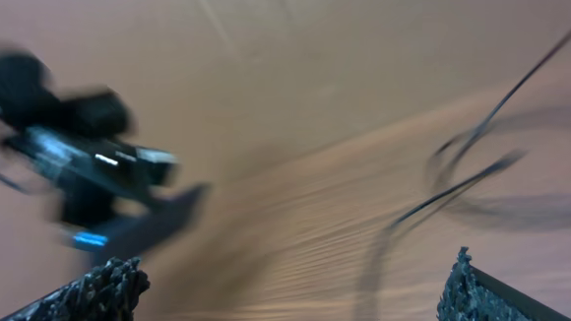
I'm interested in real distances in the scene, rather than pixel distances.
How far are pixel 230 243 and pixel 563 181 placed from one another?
1.461 ft

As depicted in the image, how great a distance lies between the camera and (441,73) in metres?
0.538

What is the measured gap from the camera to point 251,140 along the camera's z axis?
2.381 ft

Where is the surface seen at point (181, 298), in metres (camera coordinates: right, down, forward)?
(-0.153, 0.204, 0.473)

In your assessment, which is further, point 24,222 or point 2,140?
point 24,222

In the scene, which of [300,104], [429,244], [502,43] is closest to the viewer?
[429,244]

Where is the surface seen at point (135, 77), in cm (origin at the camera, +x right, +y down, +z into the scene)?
(-34.2, -18.9, 73.3)

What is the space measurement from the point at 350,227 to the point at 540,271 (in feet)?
0.660

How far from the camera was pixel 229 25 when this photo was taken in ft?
1.989

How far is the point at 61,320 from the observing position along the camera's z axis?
0.217 ft

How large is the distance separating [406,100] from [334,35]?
0.577ft

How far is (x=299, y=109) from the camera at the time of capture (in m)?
0.653

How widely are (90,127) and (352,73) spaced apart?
42.7 centimetres

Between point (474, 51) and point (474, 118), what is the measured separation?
124mm

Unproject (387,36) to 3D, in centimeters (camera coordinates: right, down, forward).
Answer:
(17.3, -21.0, 53.6)

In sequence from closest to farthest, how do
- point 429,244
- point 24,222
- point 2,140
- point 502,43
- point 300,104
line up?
point 429,244 < point 2,140 < point 502,43 < point 300,104 < point 24,222

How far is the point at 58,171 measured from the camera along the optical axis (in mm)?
330

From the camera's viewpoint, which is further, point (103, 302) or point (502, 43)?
point (502, 43)

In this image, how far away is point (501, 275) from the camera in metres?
0.258

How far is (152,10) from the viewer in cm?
63.8

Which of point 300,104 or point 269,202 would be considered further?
point 300,104

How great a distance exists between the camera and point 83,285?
7.6 cm

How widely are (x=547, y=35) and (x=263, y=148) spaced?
0.541 meters
